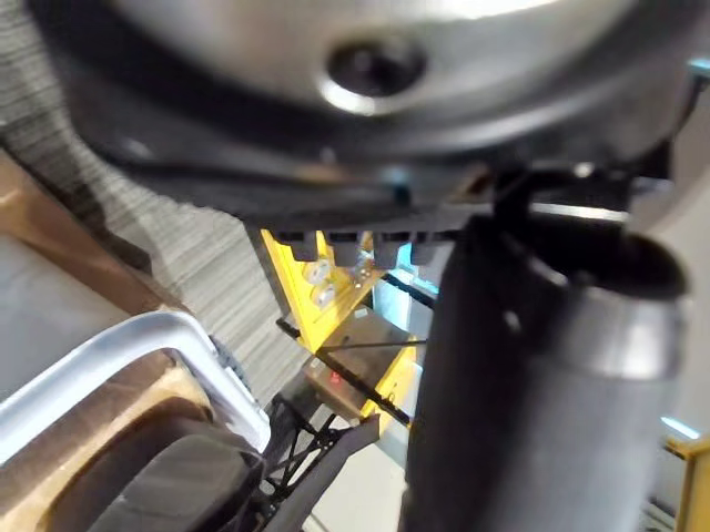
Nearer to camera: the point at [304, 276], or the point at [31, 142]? the point at [31, 142]
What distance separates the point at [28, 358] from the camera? 25.5cm
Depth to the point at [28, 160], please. 56.5cm
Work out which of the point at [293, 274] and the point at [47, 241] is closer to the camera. the point at [47, 241]
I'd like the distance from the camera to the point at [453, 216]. 6.9cm
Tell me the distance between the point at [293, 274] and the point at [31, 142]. 58.7cm
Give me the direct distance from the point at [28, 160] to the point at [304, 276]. 62.4cm
